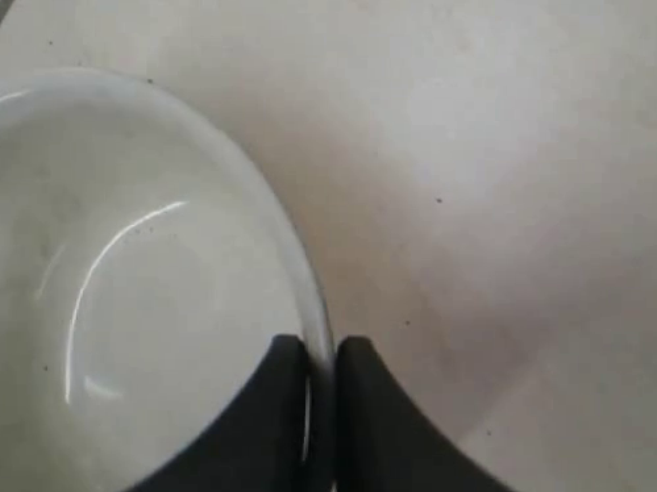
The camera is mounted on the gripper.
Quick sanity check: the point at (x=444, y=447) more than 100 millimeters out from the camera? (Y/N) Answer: N
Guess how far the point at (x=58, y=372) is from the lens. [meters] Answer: 0.173 meters
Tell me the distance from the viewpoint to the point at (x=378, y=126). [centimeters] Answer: 16.3 centimeters
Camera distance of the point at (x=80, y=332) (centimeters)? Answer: 17.4 centimeters
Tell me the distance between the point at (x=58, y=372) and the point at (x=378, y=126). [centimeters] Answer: 10.6 centimeters
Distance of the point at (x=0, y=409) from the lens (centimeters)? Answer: 16.5 centimeters
